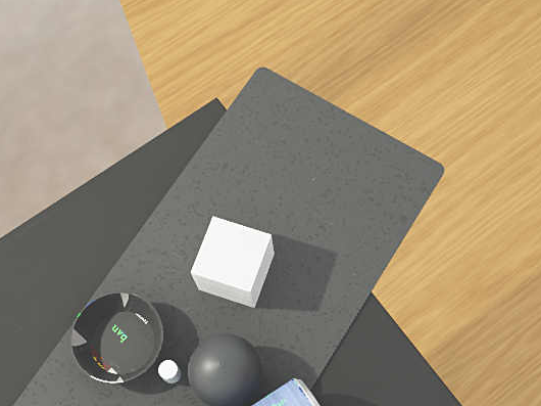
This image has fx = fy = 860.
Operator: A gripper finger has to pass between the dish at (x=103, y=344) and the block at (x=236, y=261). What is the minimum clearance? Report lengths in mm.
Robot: 44
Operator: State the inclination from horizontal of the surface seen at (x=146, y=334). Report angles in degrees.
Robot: 0
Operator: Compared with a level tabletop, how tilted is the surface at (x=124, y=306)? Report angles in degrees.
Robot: 57
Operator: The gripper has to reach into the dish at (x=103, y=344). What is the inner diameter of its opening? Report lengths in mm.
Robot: 82
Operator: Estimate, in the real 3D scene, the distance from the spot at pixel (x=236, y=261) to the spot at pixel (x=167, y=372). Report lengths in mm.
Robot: 118
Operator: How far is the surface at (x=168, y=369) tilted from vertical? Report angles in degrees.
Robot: 89
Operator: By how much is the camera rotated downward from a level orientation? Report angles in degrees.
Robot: 68
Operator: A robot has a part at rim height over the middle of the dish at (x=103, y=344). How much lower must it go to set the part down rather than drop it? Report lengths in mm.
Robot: 25
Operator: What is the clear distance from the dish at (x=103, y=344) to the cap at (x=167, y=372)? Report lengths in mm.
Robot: 5
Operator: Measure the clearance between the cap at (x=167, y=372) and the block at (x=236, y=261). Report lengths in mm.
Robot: 75
